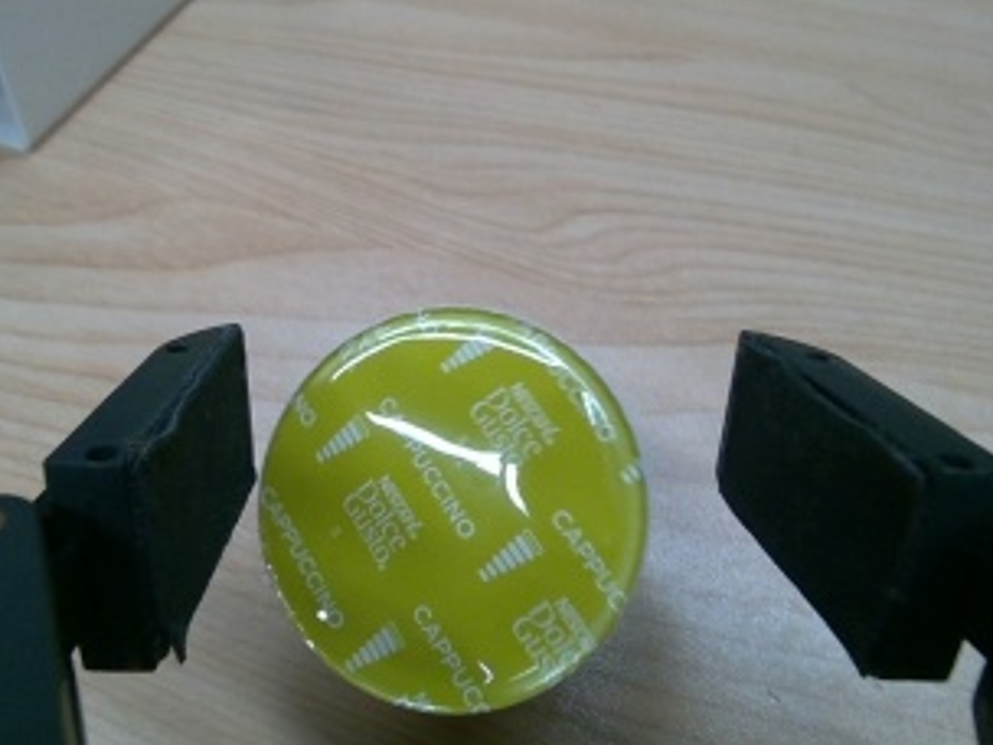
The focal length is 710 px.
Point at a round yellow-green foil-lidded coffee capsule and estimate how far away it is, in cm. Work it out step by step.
Location: (455, 504)
Edge pixels: (259, 511), (645, 511)
Apparent size = 645 − 259 = 386 px
Actual size ≈ 4.9 cm
Distance from the camera = focal length × actual size ÷ apparent size = 710 × 4.9 ÷ 386 = 9.0 cm
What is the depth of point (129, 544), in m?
0.07
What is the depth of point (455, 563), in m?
0.09
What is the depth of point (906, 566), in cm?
6.7
